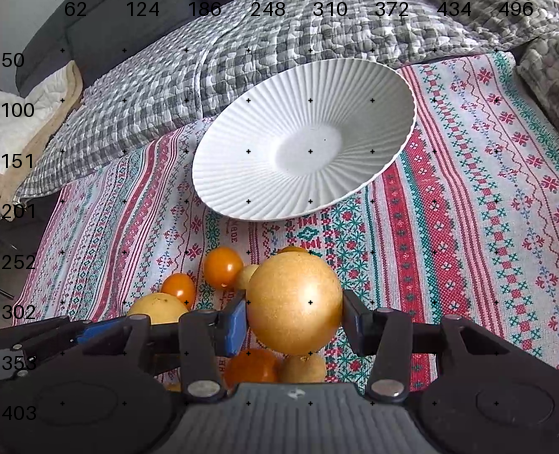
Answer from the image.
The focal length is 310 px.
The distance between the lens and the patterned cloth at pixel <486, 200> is 18.0 cm.
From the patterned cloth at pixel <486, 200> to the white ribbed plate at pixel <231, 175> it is 21.6 cm.
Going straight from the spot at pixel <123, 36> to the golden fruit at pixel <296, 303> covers 107.6 cm.
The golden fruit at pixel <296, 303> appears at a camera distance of 11.6 cm.
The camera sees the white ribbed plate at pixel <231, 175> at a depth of 28.4 cm.
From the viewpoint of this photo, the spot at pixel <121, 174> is 43.9 cm away.
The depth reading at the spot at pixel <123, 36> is 79.0 cm.
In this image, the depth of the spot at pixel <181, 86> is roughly 40.1 cm.
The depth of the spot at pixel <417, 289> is 18.0 cm.
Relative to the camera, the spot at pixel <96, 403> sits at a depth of 4.6 cm.
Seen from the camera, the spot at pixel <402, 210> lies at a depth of 20.6 cm.
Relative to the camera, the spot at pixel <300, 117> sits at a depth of 31.1 cm.
